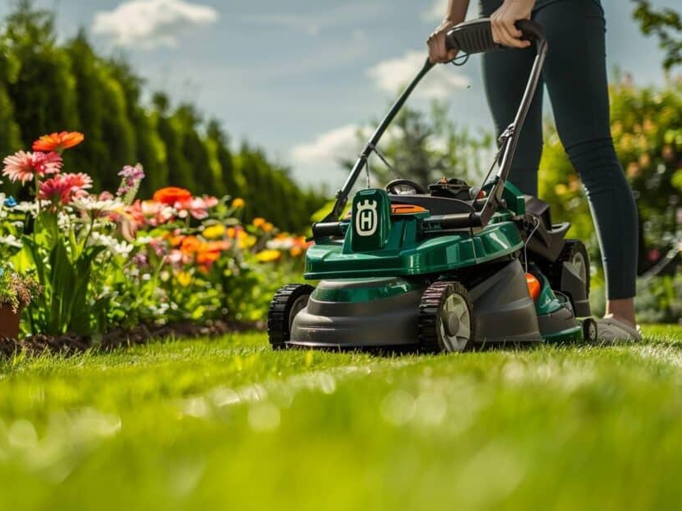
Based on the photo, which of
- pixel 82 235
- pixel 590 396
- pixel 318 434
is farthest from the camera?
pixel 82 235

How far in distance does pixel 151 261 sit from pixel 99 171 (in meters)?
4.89

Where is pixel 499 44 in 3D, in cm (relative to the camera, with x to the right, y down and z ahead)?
(65, -87, 359)

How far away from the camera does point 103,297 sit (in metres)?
4.36

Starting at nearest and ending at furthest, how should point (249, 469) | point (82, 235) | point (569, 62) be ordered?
point (249, 469) < point (569, 62) < point (82, 235)

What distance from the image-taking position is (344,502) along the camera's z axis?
0.96 metres

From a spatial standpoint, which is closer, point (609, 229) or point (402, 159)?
point (609, 229)

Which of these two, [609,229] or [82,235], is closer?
[609,229]

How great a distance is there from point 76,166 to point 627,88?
7.68 metres

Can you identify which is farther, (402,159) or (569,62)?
(402,159)

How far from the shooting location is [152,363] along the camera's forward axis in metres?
2.85

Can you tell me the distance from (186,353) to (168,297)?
1976mm

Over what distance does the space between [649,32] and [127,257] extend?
5.52 metres

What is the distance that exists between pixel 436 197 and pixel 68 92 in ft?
23.3

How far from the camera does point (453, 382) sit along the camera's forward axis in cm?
184

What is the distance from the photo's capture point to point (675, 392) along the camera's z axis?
1.79 meters

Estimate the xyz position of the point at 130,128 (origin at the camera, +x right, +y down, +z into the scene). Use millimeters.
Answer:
(-2549, -1544, 10547)

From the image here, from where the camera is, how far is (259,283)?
645 cm

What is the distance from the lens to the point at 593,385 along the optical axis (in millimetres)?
1753

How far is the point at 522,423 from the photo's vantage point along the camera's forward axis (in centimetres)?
139

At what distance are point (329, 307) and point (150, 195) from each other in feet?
26.6

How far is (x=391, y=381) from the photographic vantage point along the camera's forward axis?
76.8 inches

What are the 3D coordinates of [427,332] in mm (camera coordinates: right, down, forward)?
(278, 248, 2803)
